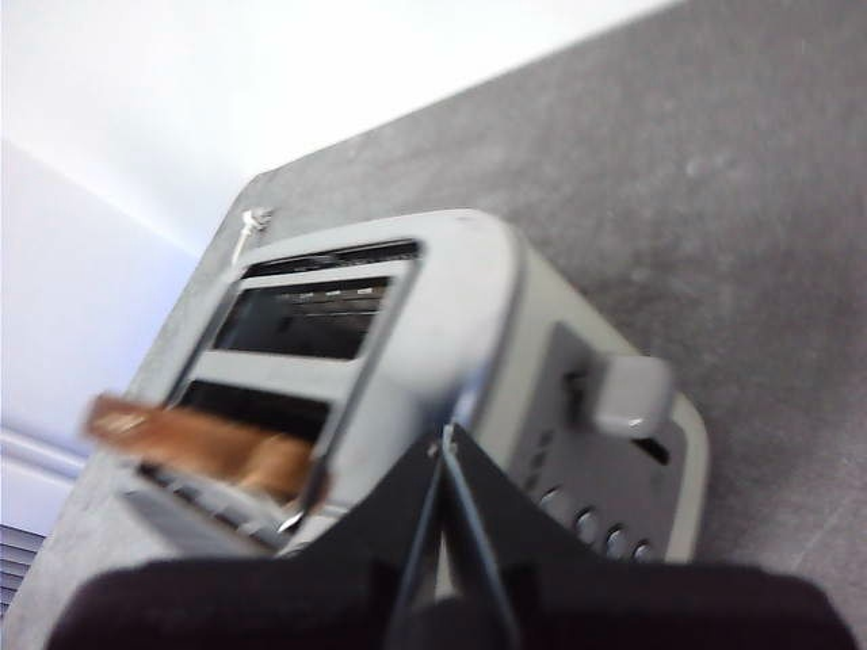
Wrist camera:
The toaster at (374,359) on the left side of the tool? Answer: yep
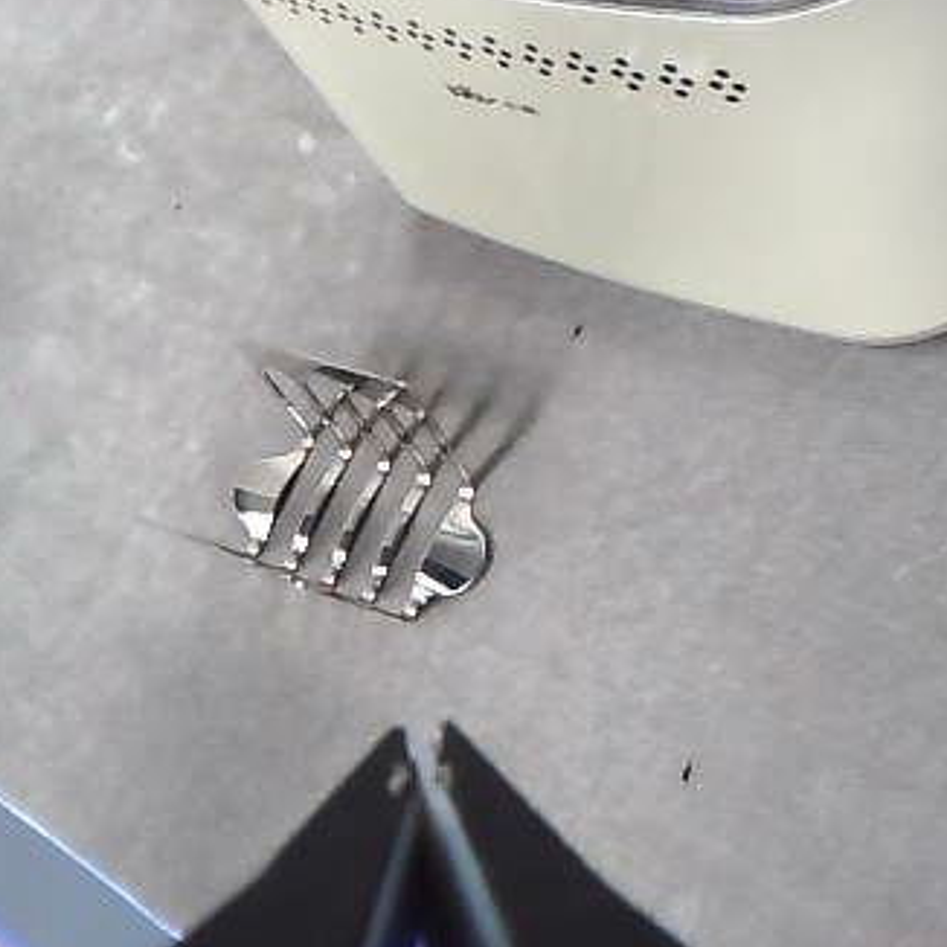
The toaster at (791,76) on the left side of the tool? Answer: nope
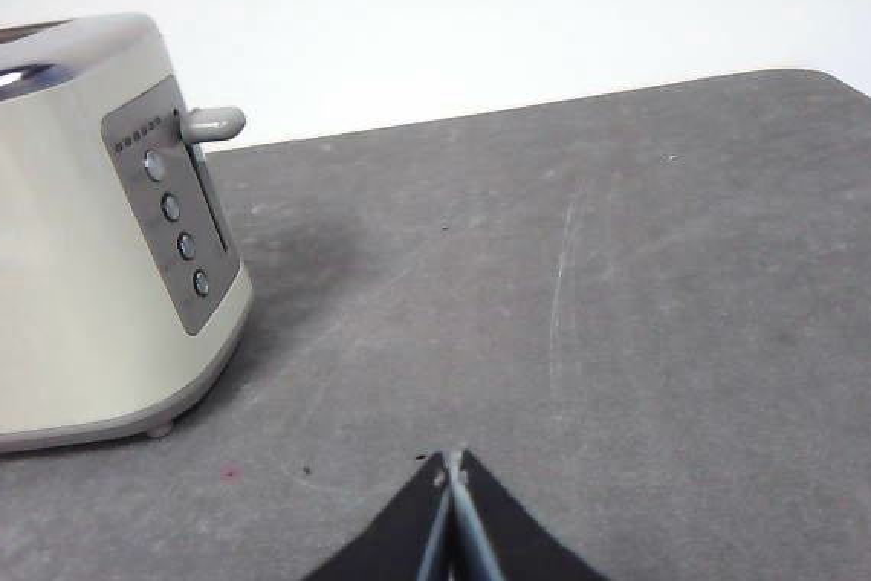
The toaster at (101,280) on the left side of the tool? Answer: yep
